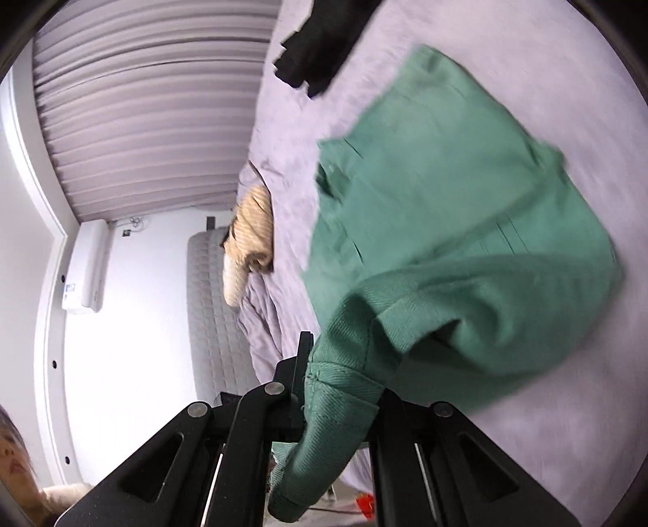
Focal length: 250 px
Depth of point (160, 315) from the viewer (feet)? Round it. Just the number. 6
Guess how far point (190, 320) is from the lens. (Unit: feet) Round it. Just the number. 5
How much is the distance from point (257, 340) to point (348, 126) (feet)? Round it. Just the number. 3
Can you estimate how far point (160, 315) is from point (233, 326) (feet)? Round it. Just the number. 2
